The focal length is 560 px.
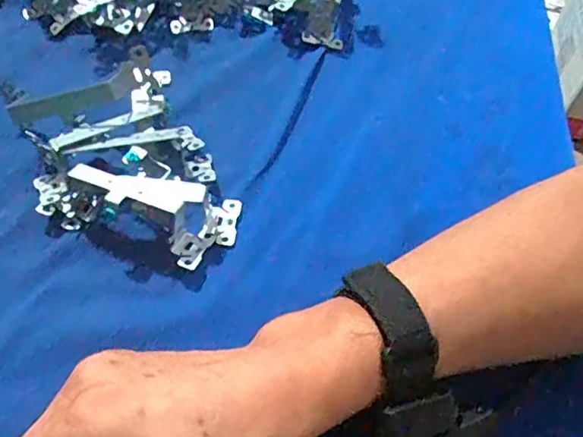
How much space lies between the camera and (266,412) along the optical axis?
224 mm

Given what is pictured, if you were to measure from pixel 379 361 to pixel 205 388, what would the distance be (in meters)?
0.076

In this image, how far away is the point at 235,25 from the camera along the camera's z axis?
1.464 ft

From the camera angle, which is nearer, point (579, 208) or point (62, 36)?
point (579, 208)

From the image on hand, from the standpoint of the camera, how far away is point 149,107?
1.175 feet

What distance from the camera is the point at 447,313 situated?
0.257 m

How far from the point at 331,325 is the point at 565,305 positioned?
0.377 feet

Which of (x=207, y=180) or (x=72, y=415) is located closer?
(x=72, y=415)

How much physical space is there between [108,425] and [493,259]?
18.5 centimetres

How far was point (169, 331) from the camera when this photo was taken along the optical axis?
0.322 m

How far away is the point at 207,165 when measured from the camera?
0.370 m

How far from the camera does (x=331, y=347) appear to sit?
9.62 inches

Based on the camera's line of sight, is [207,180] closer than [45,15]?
Yes

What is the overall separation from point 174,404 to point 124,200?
14.2cm

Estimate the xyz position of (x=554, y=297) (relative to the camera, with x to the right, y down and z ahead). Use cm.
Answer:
(12.5, 3.7, 26.6)

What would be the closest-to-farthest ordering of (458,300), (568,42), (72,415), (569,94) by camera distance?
1. (72,415)
2. (458,300)
3. (568,42)
4. (569,94)

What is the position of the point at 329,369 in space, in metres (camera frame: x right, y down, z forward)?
(0.016, 0.065, 0.239)

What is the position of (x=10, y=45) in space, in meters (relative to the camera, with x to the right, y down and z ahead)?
(-0.213, -0.131, 0.423)

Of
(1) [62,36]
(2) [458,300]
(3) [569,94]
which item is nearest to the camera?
(2) [458,300]

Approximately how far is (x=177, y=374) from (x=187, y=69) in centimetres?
27.1

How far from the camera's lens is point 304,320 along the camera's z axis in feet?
0.881

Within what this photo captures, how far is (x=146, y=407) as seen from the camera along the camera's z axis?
206mm

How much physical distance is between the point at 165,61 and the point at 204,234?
0.524 ft
